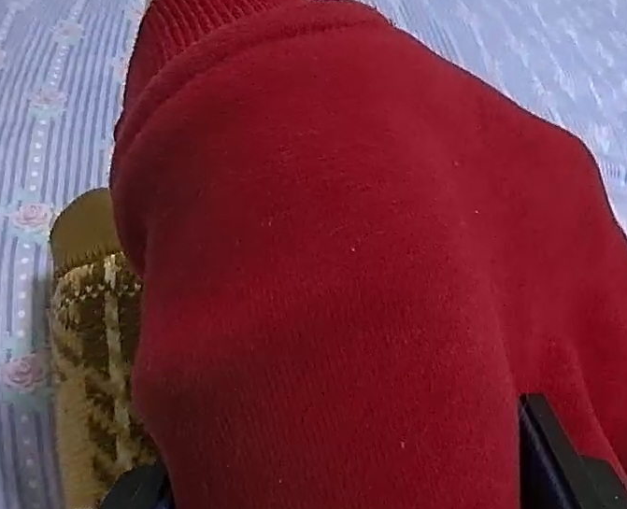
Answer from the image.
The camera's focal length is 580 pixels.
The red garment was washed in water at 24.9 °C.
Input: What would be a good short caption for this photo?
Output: Clothes on a floral bedspread
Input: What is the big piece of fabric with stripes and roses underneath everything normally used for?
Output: Covering a bed
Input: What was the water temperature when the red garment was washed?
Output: 24.9 °C
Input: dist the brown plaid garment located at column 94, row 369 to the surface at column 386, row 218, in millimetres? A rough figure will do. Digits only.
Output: 131
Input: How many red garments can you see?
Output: There is one red garment.
